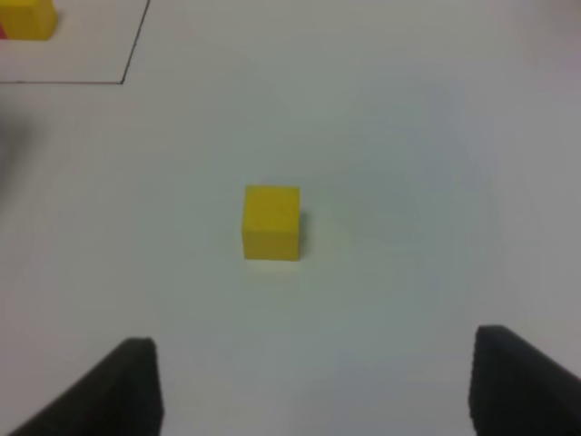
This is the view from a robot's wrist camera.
After a 56 cm push forward along its pointing axis, is the end effector still shy of the yellow cube at (270, 206)? Answer: no
Which direction and how far sideways to align the fingertips with the yellow cube at (270, 206) in centimetres? Answer: left 1.0 cm
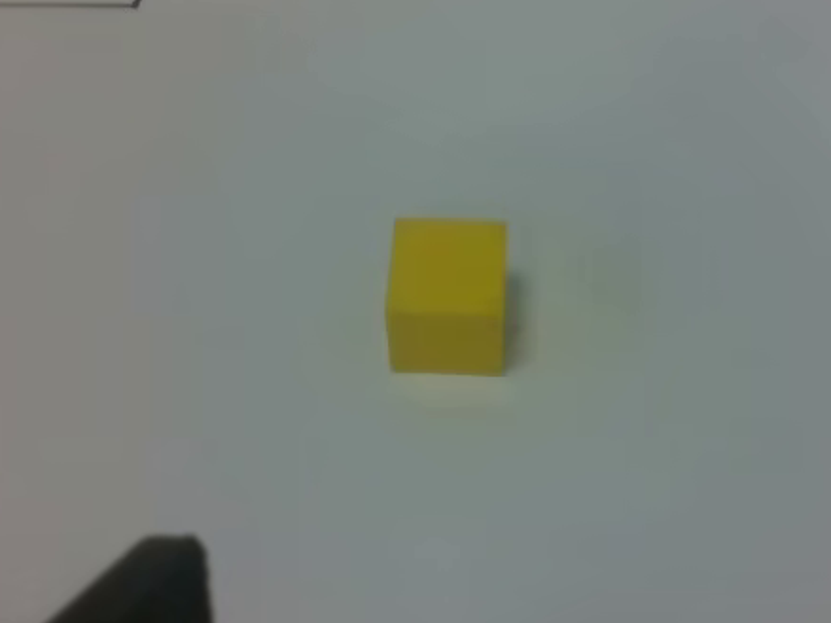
After a 20 cm push forward along its pointing axis, is the end effector still shy of the yellow cube at (451, 262)? Answer: yes
Which direction and how far sideways to align the fingertips with the yellow cube at (451, 262) in centimetres? Answer: left 0.8 cm
